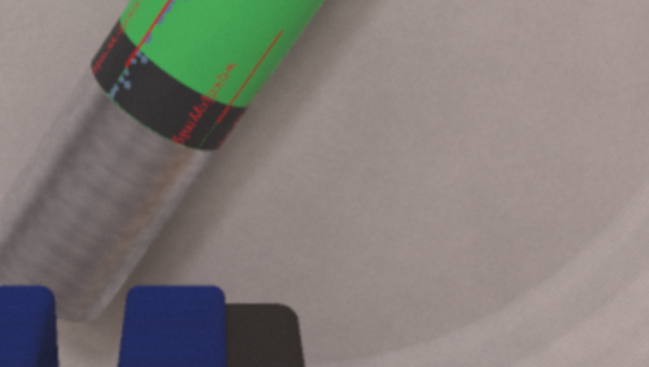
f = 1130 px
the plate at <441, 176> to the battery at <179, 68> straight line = 5 cm
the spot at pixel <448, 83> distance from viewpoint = 16 cm
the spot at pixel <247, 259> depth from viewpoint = 17 cm
